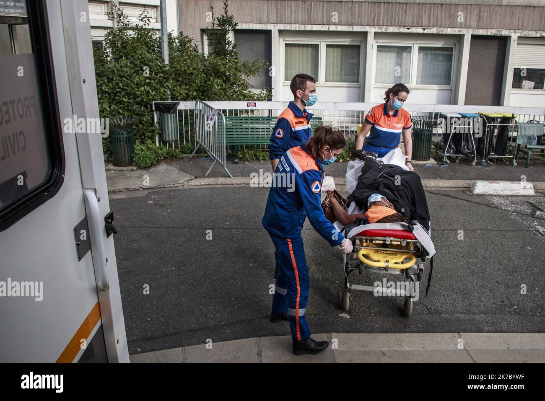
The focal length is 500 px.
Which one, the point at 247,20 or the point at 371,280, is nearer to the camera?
the point at 371,280

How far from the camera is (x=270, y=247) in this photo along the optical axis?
6.46 meters

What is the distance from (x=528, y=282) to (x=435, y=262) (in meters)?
1.02

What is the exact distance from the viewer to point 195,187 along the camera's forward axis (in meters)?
9.05

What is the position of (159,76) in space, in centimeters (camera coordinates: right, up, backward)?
(-239, 265, -1062)

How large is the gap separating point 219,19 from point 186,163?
4.38 m

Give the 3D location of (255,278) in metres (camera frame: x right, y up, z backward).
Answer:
(-0.19, -0.87, -5.64)

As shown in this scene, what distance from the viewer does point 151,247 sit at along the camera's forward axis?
250 inches

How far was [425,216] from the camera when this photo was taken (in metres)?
4.73

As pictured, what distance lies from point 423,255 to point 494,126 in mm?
7382

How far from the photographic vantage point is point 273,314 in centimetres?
471

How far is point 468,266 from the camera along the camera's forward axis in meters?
5.99

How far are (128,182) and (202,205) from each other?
1.85m

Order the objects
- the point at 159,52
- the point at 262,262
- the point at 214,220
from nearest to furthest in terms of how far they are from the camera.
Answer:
1. the point at 262,262
2. the point at 214,220
3. the point at 159,52

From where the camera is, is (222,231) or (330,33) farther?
(330,33)

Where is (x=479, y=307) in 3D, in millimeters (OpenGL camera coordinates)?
(2104, -1089, -5074)

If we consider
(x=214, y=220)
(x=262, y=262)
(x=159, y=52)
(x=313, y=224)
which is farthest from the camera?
(x=159, y=52)

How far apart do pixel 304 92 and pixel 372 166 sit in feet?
3.53

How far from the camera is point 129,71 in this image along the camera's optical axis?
10445 mm

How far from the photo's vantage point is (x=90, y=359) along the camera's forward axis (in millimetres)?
2195

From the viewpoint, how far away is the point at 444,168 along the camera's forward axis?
34.7 ft

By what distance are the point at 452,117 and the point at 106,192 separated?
10.1 metres

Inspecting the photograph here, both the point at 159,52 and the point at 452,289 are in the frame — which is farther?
the point at 159,52
